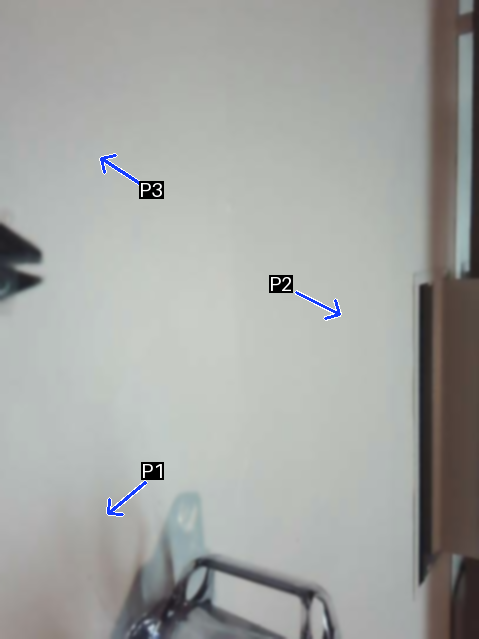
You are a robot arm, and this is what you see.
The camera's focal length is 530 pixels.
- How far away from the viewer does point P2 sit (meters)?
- about 0.458 m
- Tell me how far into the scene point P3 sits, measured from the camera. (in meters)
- about 0.253 m
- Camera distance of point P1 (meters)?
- about 0.266 m
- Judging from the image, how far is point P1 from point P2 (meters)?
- about 0.264 m
